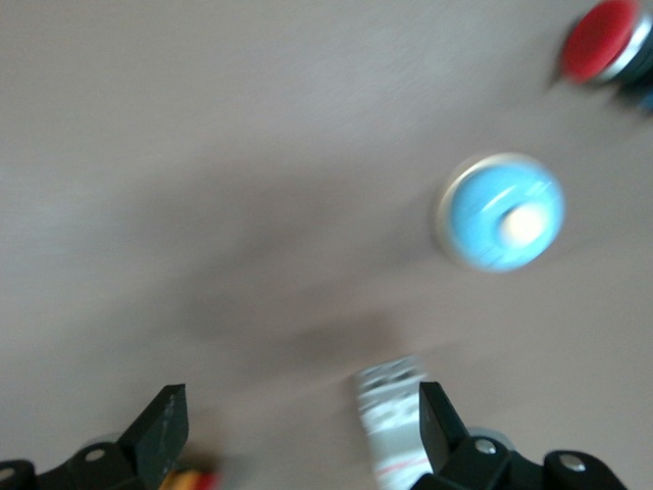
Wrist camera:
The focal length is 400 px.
measured depth of point (x=517, y=126): 22.1 centimeters
point (x=572, y=111) to point (x=135, y=337) dist: 29.2 centimeters
lens-to-point (x=135, y=337) distance: 24.7 centimeters
range to point (x=278, y=350): 25.2 centimeters
camera range to point (x=335, y=198): 22.8 centimeters
